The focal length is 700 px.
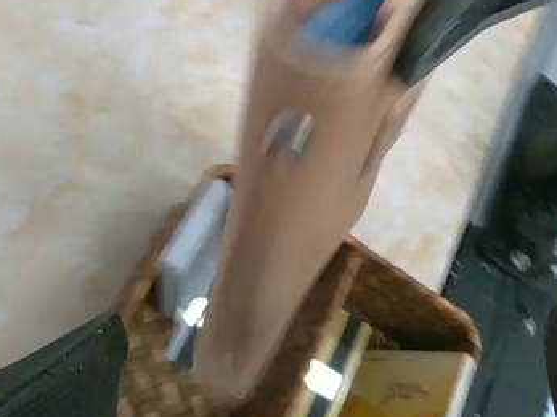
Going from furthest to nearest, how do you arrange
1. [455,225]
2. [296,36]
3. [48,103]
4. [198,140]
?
[455,225] > [198,140] > [48,103] > [296,36]

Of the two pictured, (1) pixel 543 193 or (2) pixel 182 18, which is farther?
(1) pixel 543 193

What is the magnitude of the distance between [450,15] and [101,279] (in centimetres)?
32.0

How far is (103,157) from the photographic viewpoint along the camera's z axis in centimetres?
43.0

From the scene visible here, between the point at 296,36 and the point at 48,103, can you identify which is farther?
the point at 48,103

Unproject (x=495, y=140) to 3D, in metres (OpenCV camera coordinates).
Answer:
(0.184, -0.058, 0.576)

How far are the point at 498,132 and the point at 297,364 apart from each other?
31.4cm

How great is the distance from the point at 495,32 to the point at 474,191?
16.8 cm

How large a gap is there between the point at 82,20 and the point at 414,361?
0.978 feet

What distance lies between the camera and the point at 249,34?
50.5 cm

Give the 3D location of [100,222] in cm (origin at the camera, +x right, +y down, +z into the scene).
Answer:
(-10.3, 0.8, 41.6)

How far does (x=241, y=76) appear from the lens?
49.1 centimetres

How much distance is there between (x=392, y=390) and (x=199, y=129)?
0.683 feet

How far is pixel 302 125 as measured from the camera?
0.099m

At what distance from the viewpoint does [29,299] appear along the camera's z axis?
15.21 inches

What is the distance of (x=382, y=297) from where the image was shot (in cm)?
43.1

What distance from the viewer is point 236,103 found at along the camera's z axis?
0.482 meters

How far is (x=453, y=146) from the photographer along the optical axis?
0.556 m

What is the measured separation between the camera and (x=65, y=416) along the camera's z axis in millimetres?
116

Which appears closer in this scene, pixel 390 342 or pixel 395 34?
pixel 395 34

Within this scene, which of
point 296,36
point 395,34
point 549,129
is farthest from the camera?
point 549,129

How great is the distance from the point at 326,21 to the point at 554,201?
1.637 ft

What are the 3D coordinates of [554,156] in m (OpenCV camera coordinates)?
(0.217, -0.041, 0.528)
